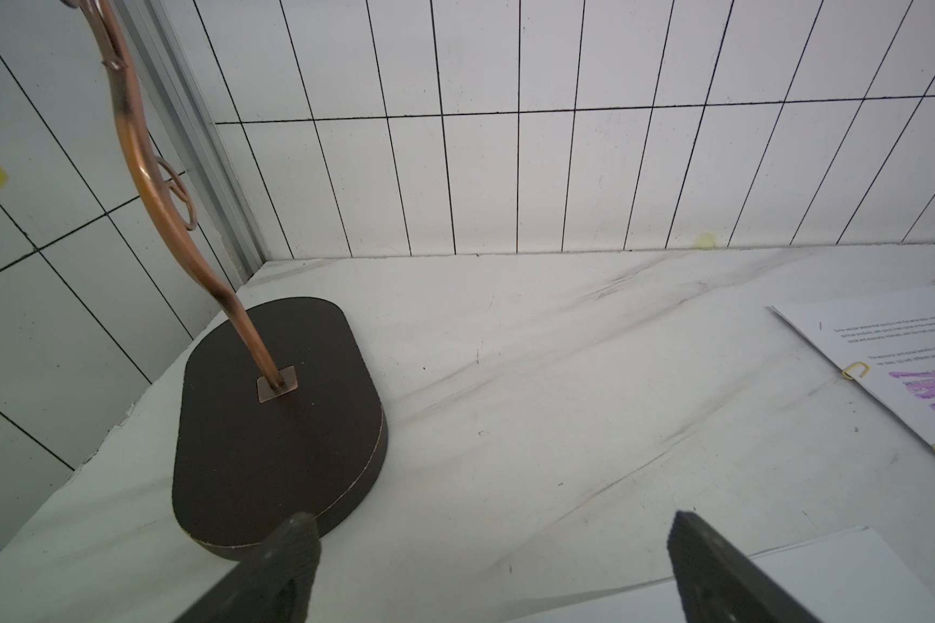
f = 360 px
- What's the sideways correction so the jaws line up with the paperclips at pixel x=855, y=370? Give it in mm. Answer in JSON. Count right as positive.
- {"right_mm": 273}
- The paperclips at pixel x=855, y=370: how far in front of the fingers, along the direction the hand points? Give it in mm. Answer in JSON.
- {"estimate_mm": 161}
